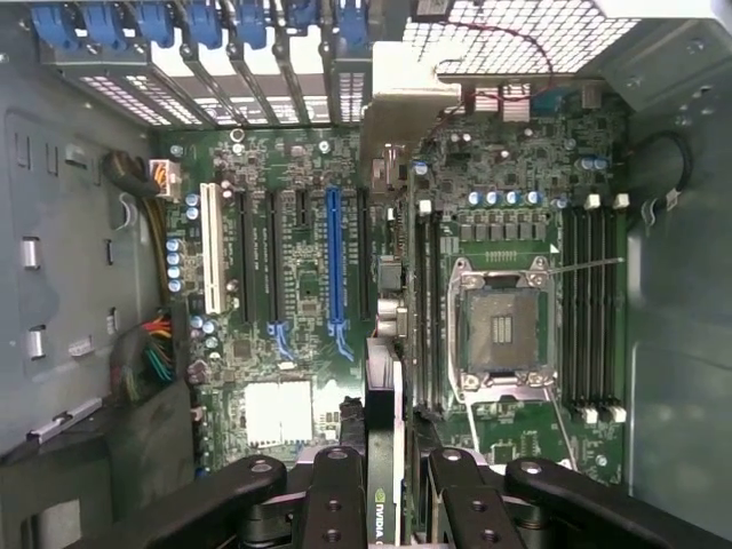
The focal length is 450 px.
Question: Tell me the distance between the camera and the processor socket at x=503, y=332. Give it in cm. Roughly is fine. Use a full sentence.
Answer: In this image, the depth of the processor socket at x=503, y=332 is roughly 32 centimeters.

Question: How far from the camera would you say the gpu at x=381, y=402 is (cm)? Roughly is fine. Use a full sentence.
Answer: Seen from the camera, the gpu at x=381, y=402 lies at a depth of 13 centimeters.

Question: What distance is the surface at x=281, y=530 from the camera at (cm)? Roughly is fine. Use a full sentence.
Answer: By my estimate, the surface at x=281, y=530 is 9 centimeters from the camera.

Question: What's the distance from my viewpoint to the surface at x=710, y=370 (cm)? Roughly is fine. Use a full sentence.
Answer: The z-distance from the camera to the surface at x=710, y=370 is 25 centimeters.

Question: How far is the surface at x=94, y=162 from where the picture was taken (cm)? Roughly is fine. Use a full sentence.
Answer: The camera sees the surface at x=94, y=162 at a depth of 24 centimeters.

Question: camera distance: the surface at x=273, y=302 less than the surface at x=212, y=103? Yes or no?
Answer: No.

